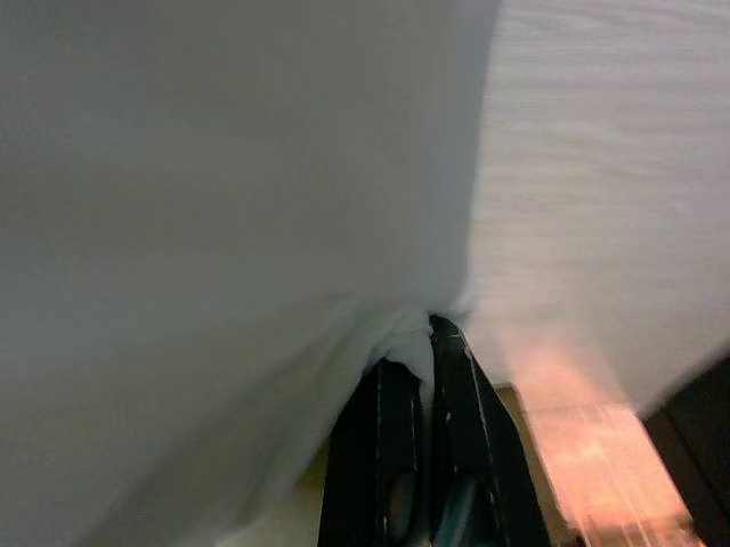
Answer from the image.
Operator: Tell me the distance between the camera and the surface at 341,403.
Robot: 70 mm.
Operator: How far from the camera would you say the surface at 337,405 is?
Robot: 70 mm.
